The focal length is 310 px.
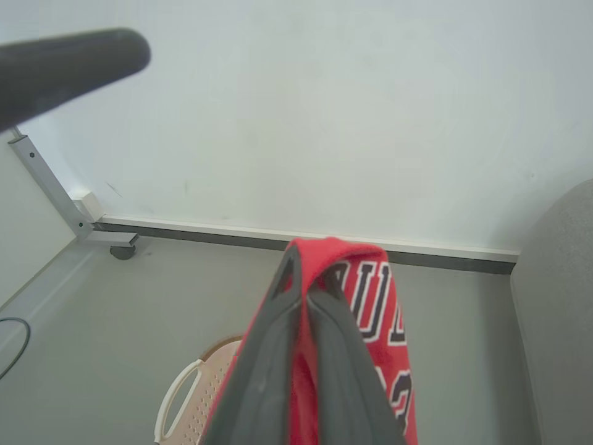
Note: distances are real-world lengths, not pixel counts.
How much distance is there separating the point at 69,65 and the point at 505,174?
608mm

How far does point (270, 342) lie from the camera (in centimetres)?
6.8

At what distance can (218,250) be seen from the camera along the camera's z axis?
83.9 centimetres

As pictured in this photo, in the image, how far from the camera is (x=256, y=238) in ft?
2.641

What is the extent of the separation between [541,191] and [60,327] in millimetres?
1062

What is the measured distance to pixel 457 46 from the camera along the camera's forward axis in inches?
16.40

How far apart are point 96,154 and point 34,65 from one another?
850 mm

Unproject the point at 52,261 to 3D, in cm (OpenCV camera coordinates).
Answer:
(-62.7, 10.1, 78.8)

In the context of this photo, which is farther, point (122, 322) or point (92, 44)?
point (122, 322)

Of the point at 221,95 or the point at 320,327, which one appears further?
the point at 221,95

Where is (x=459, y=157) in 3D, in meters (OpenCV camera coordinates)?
(0.289, -0.115, 0.515)

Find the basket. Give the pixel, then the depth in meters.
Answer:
(192, 396), 0.428 meters

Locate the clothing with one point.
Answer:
[380,309]

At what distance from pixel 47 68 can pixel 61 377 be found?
2.533 feet

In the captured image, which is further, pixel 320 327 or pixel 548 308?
pixel 548 308

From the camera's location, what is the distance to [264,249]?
81.3 cm

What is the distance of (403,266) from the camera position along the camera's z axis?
0.697 m

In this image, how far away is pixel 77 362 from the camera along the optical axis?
63.8cm

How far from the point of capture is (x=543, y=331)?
36.0 centimetres
